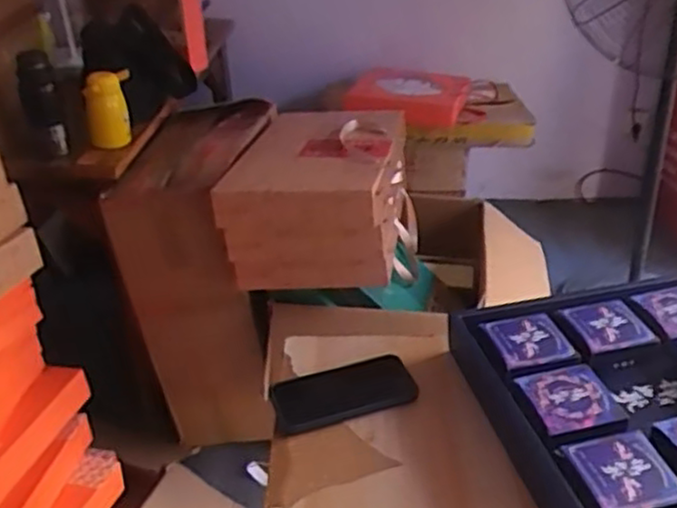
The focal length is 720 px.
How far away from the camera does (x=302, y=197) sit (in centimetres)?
134.0

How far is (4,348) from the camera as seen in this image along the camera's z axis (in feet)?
4.189

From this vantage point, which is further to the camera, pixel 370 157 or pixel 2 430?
pixel 370 157

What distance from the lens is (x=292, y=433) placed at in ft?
2.549

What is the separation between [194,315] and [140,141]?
392mm

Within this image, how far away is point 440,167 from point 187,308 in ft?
3.743

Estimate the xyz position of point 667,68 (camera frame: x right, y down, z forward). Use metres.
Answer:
(0.902, -0.508, 1.898)

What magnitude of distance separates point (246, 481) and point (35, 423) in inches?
21.20

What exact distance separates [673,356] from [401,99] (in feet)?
5.728

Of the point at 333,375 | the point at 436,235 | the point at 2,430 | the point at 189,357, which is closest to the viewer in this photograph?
the point at 333,375

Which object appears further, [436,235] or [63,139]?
[436,235]

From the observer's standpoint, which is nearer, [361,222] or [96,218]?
[361,222]

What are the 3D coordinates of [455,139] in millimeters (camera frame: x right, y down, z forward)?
(388, -380, 2346)

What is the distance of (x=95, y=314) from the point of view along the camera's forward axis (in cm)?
252.5

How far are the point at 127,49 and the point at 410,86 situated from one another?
3.699ft

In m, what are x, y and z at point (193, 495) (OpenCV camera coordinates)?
(-0.316, 0.528, 1.606)

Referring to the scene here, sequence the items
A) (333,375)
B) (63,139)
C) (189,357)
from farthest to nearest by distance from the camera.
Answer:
(189,357) > (63,139) > (333,375)

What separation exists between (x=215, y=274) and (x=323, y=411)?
75.5 centimetres

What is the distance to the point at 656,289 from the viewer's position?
0.897m

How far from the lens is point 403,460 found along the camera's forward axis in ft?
2.424

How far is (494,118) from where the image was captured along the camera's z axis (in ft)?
8.385

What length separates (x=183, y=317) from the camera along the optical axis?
1.615 m

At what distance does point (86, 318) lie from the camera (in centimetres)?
251.0
